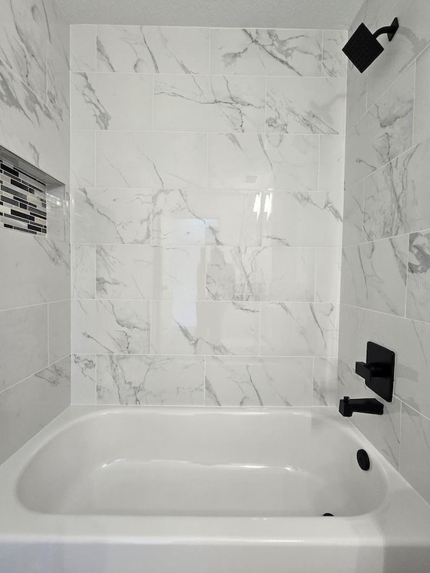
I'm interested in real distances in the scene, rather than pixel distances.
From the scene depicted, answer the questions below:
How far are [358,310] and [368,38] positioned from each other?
3.45ft

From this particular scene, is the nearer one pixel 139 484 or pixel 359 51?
pixel 359 51

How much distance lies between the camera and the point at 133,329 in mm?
1591

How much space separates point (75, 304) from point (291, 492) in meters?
1.40

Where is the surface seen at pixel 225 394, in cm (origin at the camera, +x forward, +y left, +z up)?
(161, -6, -56)

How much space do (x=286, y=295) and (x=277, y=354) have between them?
1.02ft

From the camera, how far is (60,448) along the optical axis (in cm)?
136

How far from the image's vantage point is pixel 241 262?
5.15 feet

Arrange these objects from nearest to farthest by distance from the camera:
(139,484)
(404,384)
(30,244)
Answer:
(404,384) < (30,244) < (139,484)

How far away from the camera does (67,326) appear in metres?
1.56

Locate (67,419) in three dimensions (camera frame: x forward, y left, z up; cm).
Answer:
(146, 70, -63)

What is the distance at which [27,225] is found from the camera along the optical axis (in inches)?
53.0

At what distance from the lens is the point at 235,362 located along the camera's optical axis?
160cm

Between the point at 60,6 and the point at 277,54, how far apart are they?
3.39 ft

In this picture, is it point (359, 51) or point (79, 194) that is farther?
point (79, 194)

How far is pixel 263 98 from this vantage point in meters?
1.53

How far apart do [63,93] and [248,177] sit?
0.97 metres

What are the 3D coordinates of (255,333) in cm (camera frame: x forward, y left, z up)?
(159, -21, -24)

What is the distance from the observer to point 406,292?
103cm

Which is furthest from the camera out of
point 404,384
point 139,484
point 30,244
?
point 139,484

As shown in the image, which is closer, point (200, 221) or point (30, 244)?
point (30, 244)

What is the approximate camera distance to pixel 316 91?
5.03 feet

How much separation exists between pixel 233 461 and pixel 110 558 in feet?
2.84
